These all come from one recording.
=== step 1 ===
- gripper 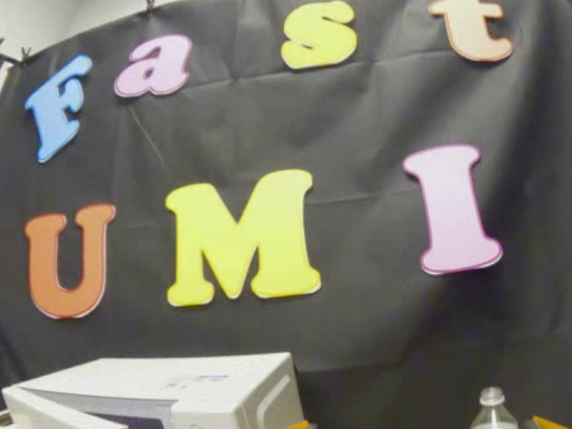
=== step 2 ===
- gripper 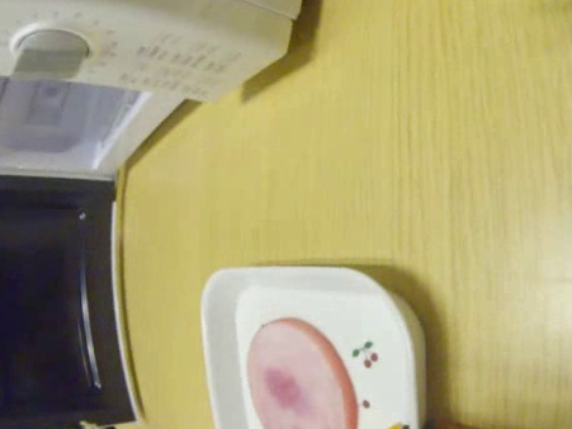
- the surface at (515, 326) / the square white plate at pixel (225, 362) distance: 17.5 cm.
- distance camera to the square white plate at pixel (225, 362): 22.9 cm.
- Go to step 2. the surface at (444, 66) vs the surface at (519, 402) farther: The surface at (444, 66).
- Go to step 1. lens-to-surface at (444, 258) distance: 73.1 cm.
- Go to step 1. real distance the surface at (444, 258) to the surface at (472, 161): 23.8 cm.
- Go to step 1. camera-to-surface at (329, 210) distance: 83.1 cm.
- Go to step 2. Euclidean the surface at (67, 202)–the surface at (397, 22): 48.0 cm.
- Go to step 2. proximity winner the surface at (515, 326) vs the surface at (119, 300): The surface at (515, 326).
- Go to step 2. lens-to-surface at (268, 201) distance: 22.8 cm.
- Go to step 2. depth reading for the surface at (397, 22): 16.4 cm.
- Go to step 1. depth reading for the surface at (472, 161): 76.3 cm.
